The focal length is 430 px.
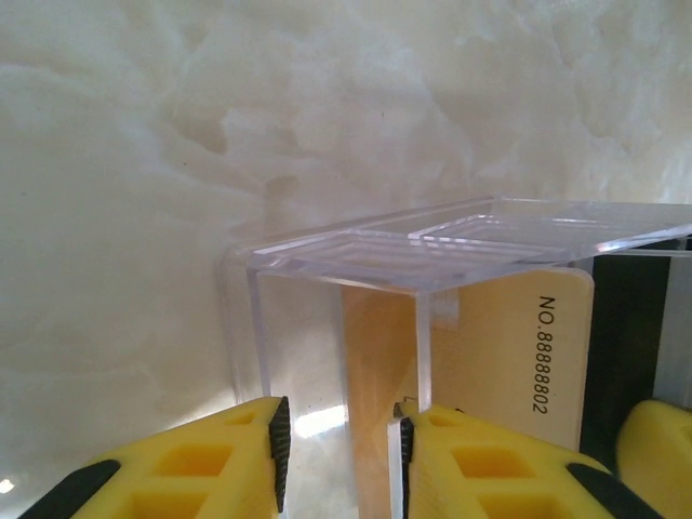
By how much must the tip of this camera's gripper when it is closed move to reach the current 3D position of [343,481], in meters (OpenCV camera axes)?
(0.001, 0.032, 0.035)

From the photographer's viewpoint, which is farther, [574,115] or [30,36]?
[574,115]

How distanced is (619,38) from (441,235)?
126 mm

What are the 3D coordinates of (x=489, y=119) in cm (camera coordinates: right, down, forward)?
(4.8, -4.6, 13.5)

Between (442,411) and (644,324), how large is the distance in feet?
0.19

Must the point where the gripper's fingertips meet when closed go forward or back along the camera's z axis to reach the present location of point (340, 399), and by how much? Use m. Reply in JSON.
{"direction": "forward", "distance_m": 0.028}

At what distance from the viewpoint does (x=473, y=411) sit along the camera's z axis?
110 millimetres

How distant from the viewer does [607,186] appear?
0.598 feet

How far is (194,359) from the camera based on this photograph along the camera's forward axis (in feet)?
0.32

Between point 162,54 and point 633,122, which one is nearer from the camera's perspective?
point 162,54

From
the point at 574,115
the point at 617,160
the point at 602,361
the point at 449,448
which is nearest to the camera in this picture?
the point at 449,448

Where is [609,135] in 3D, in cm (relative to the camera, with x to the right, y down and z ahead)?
(11.3, -5.3, 17.6)

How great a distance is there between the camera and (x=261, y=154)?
9.6cm

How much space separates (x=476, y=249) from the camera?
3.87 inches

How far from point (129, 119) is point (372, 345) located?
0.255 feet

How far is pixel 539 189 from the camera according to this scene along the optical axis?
0.511 feet

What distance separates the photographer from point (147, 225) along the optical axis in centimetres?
8.6

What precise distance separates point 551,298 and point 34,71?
0.354 feet

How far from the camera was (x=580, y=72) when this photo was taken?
15.7 cm

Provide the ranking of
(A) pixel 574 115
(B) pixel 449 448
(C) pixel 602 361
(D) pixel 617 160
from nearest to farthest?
1. (B) pixel 449 448
2. (C) pixel 602 361
3. (A) pixel 574 115
4. (D) pixel 617 160

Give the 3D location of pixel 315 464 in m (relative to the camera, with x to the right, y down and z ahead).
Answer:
(-0.007, 0.058, 0.121)

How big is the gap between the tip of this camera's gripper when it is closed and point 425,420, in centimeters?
2.2

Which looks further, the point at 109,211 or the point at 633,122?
the point at 633,122

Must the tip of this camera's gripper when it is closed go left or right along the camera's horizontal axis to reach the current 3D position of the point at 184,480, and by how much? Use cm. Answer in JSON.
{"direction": "left", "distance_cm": 2.2}

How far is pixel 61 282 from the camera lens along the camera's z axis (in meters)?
0.08

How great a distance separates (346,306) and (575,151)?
11.6 cm

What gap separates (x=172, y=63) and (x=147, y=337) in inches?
2.21
